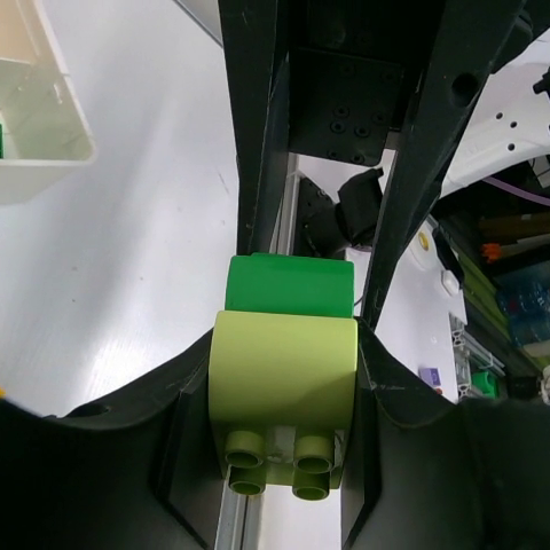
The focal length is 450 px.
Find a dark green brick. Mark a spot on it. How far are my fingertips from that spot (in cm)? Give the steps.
Where the fingertips would meet: at (280, 329), depth ≈ 14.9 cm
Dark green brick: at (289, 288), depth ≈ 11.4 cm
Ahead = object depth − fingertip depth = 11.4 − 14.9 = -3.5 cm
Right of the fingertips ≈ 0.4 cm
Down from the fingertips ≈ -1.4 cm
Straight-line distance = √(ahead² + right² + down²) = √((-3.5)² + 0.4² + (-1.4)²) = 3.8 cm
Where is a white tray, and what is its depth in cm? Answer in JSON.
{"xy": [48, 131], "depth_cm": 33.9}
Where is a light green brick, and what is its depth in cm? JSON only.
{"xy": [282, 371], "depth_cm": 9.9}
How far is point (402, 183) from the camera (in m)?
0.135
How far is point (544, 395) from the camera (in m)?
1.020
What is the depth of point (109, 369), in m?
0.370
